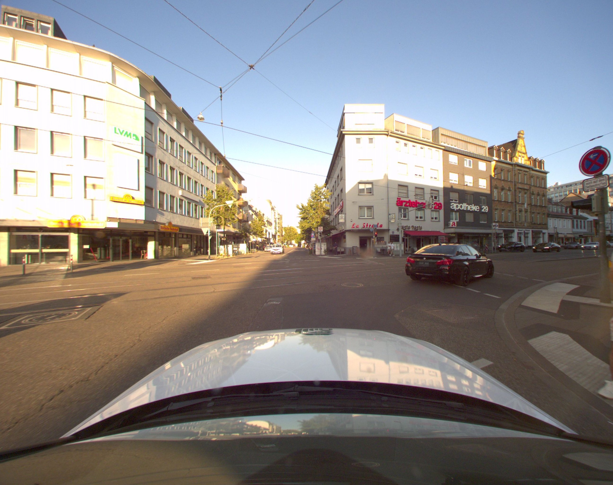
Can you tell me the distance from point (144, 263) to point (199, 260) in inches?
213

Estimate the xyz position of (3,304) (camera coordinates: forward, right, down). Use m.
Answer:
(5.81, -7.78, 1.59)

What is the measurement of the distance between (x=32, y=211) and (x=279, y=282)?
66.8ft

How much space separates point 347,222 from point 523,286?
2289 centimetres

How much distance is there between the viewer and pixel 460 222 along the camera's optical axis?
3656 centimetres

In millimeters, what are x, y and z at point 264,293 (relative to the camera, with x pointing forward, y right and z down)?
(6936, -1392, 1551)

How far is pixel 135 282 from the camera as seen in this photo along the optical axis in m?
9.24

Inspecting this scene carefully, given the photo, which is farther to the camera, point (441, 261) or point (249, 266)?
point (249, 266)

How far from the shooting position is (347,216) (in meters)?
30.2

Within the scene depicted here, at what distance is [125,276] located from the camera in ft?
37.9

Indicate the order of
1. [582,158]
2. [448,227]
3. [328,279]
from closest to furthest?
[582,158] < [328,279] < [448,227]

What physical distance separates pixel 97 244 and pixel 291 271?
28.6 meters

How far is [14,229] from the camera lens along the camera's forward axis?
16.2 metres

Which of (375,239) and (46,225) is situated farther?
(375,239)

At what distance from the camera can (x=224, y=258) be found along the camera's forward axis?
27486 millimetres

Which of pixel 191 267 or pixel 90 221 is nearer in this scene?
pixel 191 267

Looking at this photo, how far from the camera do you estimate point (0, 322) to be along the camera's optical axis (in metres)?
4.37

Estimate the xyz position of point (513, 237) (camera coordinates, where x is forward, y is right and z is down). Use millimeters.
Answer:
(44023, 38898, -684)

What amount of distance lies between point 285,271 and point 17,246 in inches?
783

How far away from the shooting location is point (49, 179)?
16.7 metres

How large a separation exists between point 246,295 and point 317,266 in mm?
8930

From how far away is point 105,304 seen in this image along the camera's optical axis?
5726 millimetres

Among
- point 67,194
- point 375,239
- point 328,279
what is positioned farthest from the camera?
point 375,239
